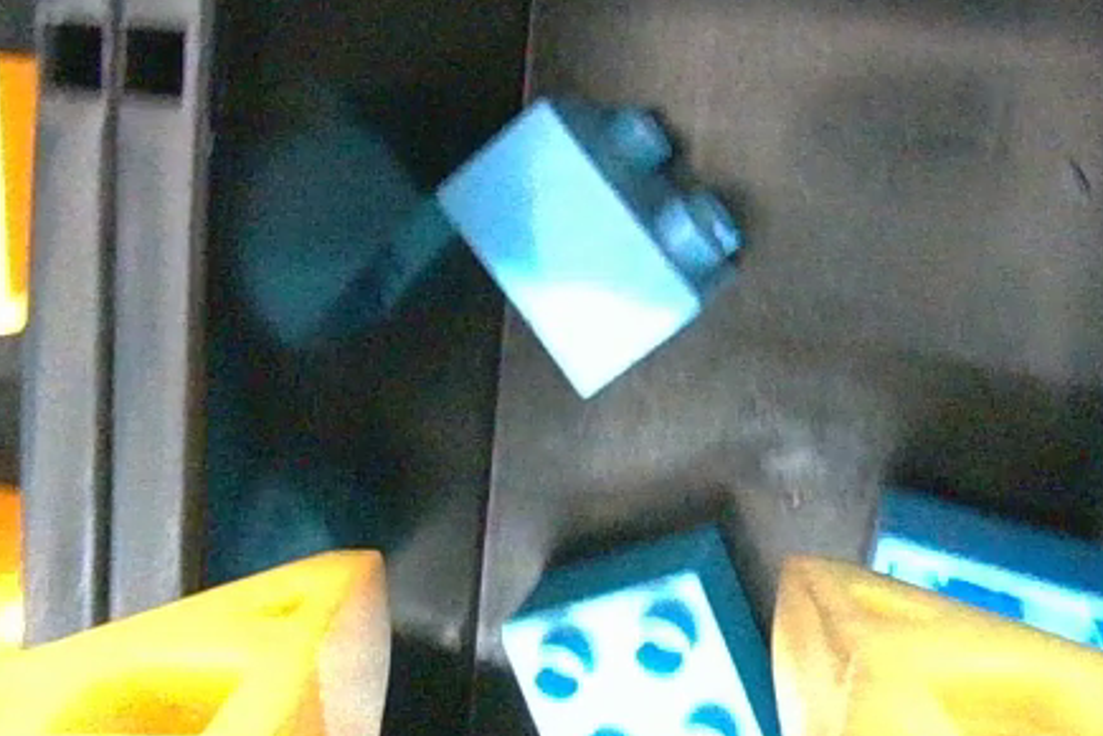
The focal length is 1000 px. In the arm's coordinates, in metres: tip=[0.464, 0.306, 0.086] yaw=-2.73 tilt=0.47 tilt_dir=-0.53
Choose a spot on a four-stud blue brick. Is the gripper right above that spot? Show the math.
Four-stud blue brick: at (645, 673)
Going straight down, the gripper lands at: (697, 433)
Error right in the picture ≈ -0.003 m
Error up in the picture ≈ -0.029 m
Picture right, in the arm's axes = (cos(yaw), sin(yaw)) = (cos(-2.73), sin(-2.73)) = (-0.916, -0.400)
Picture up, in the arm's axes = (-sin(yaw), cos(yaw)) = (0.400, -0.916)
Move = error right * picture right + error up * picture up = -0.003 * (-0.916, -0.400) + (-0.029) * (0.400, -0.916) = (-0.009, 0.028) m
Target = tip + move = (0.464, 0.306) + (-0.009, 0.028) = (0.455, 0.334) m
Length of the move = sqrt((-0.009)^2 + 0.028^2) = 0.029 m
Lined up (within 0.02 m)? 0.029 >= 0.02, so no
